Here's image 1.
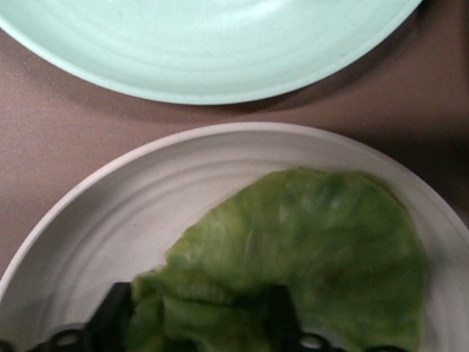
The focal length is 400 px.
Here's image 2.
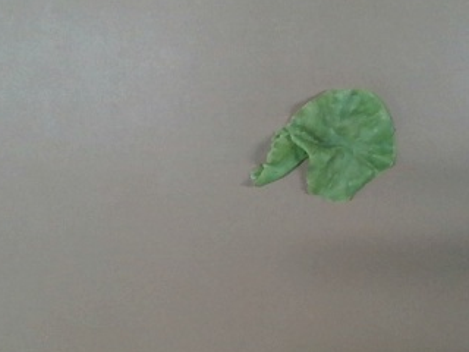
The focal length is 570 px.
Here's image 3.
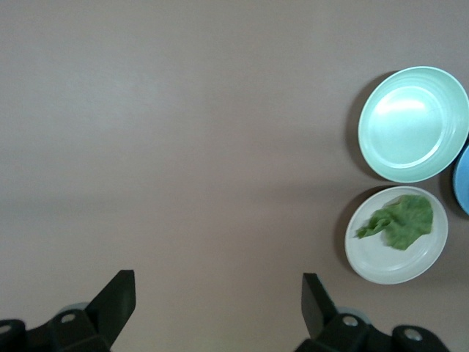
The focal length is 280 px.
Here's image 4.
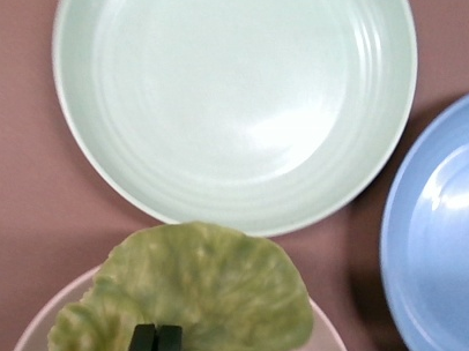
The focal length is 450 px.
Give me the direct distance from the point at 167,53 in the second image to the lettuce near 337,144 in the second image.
19.5 centimetres
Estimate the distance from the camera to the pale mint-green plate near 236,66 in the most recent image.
26.5 centimetres
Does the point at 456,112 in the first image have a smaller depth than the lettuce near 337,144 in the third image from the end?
Yep
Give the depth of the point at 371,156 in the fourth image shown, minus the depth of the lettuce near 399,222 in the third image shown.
-27.7 centimetres
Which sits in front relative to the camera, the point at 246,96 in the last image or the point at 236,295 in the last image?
The point at 236,295 in the last image
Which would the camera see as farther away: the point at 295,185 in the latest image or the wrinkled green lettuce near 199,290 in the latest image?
The point at 295,185 in the latest image
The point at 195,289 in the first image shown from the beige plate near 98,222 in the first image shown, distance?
4.4 centimetres
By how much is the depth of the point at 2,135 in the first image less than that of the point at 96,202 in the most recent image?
9.8 centimetres
